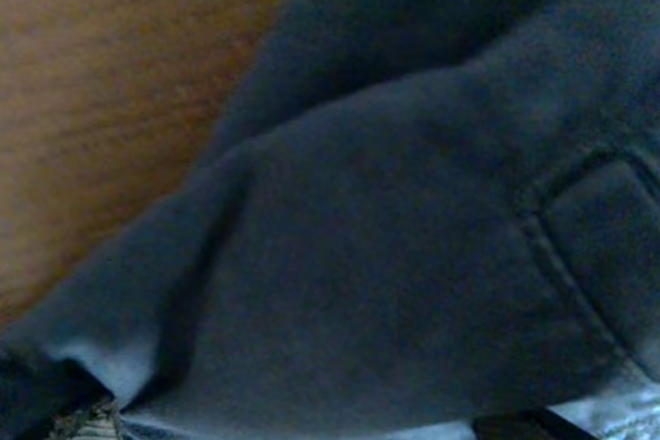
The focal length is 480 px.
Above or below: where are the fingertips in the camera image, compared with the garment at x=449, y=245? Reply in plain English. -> In the camera image, the fingertips are below the garment at x=449, y=245.
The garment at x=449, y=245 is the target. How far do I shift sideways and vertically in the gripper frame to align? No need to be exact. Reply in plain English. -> Aligning the claw with the garment at x=449, y=245 in the gripper's frame takes 3 cm to the right and 3 cm up.
